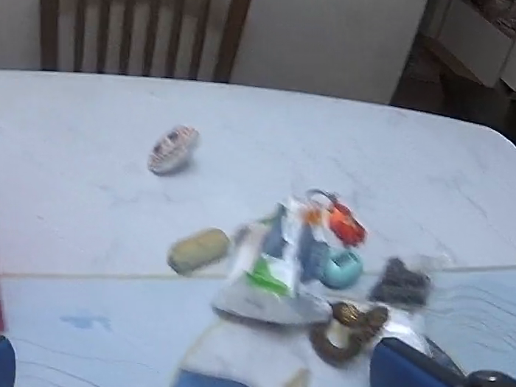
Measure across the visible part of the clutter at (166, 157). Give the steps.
Actual size ≈ 5.6 cm
Edge pixels: (152, 172), (194, 130)
Apparent size = √((194 − 152)² + (172 − 130)²) = 59 px
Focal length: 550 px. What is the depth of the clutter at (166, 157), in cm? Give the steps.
Distance = focal length × actual size ÷ apparent size = 550 × 5.6 ÷ 59 = 52.2 cm
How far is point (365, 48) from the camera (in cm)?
142.8
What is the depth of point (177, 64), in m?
1.267
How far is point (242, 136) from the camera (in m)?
0.596
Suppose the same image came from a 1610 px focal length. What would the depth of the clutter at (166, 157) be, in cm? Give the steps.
Distance = focal length × actual size ÷ apparent size = 1610 × 5.6 ÷ 59 = 152.8 cm
